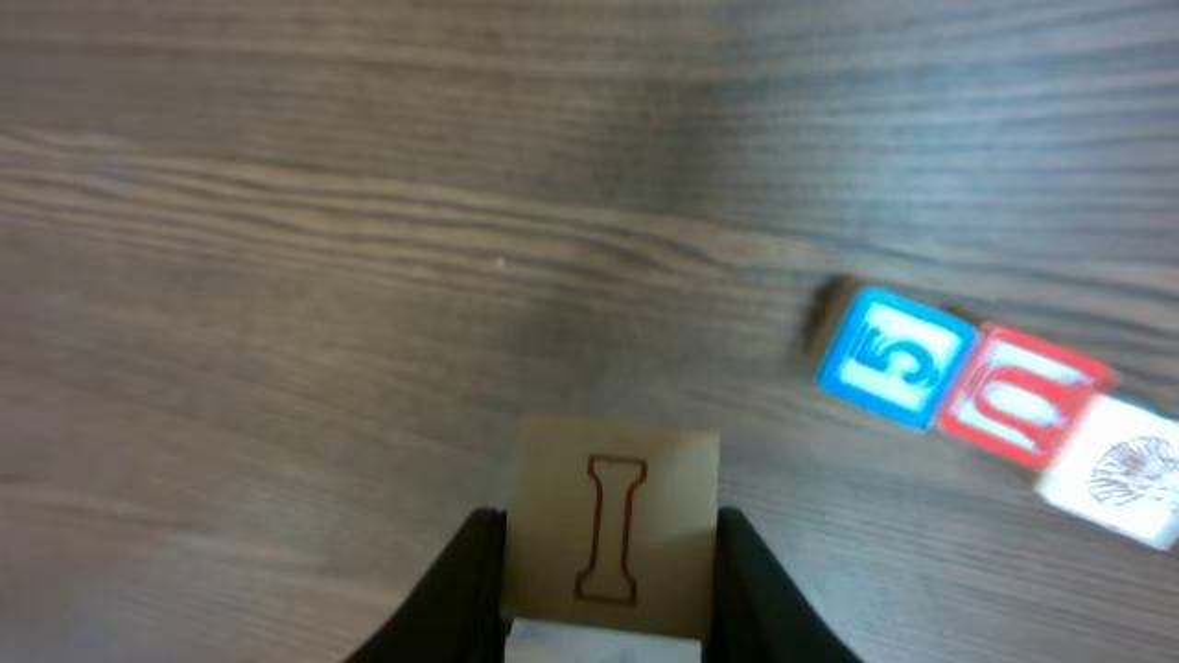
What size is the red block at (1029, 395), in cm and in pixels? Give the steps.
Physical size: about 2.9 cm
Edge pixels: (1004, 455), (1052, 345)
Apparent size = sqrt((1052 - 1004)^2 + (455 - 345)^2) = 120 px
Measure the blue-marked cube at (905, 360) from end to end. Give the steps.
Physical size: about 3.0 cm
Edge pixels: (838, 331), (953, 381)
Apparent size = sqrt((953 - 838)^2 + (381 - 331)^2) = 125 px
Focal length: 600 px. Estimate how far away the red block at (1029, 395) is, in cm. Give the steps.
Depth = focal length * physical size / apparent size = 600 * 2.9 / 120 = 14.5 cm
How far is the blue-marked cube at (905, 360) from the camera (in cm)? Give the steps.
Depth = focal length * physical size / apparent size = 600 * 3.0 / 125 = 14.4 cm
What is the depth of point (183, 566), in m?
0.276
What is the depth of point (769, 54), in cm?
17.3
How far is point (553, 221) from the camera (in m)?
0.198
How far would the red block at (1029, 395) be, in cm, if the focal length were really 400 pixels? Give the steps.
Depth = focal length * physical size / apparent size = 400 * 2.9 / 120 = 9.7 cm
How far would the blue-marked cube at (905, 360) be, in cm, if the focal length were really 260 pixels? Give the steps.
Depth = focal length * physical size / apparent size = 260 * 3.0 / 125 = 6.2 cm
